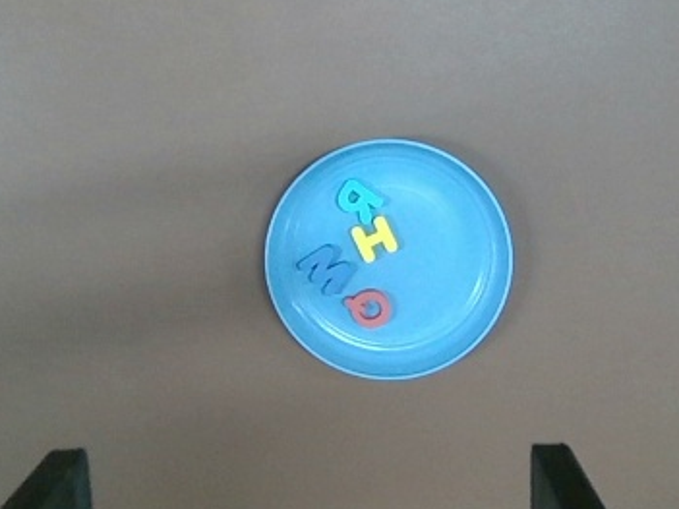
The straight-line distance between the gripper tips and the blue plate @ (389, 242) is 44.9 centimetres.
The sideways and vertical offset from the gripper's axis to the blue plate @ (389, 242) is 3.8 centimetres right and 4.1 centimetres down.
